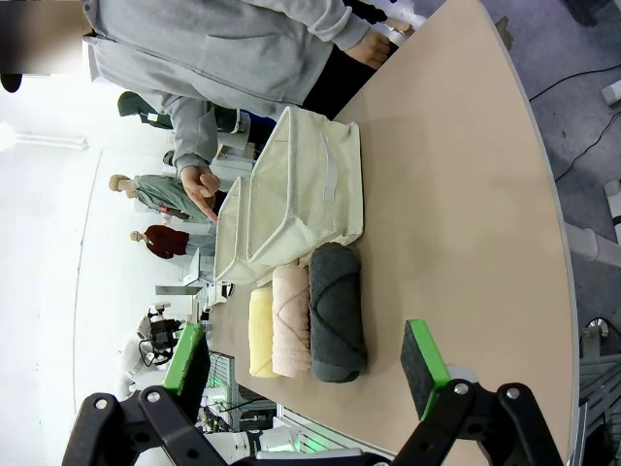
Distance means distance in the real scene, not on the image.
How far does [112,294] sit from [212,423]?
315.3 centimetres

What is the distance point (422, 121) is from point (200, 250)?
4.88 m

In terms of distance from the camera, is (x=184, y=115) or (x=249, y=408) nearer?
(x=184, y=115)

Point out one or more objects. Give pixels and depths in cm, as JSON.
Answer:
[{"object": "grey towel", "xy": [337, 310], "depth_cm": 49.6}]

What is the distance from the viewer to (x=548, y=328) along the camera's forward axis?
0.831ft

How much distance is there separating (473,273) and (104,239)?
17.619ft

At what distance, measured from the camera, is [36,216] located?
4.12 metres

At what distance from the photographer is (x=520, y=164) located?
0.30 metres

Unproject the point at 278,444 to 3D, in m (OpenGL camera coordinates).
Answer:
(-0.104, -0.654, -0.998)

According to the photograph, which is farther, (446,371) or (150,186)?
(150,186)

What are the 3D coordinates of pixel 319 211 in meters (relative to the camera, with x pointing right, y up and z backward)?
(0.013, 0.043, -0.528)

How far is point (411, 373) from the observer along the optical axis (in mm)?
122

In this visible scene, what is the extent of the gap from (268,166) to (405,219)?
40.1 cm

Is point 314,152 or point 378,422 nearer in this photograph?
point 378,422

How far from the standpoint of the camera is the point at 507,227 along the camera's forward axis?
31.1 cm

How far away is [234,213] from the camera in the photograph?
41.32 inches

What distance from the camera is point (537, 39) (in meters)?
1.07

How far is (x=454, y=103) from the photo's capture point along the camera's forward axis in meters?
0.39
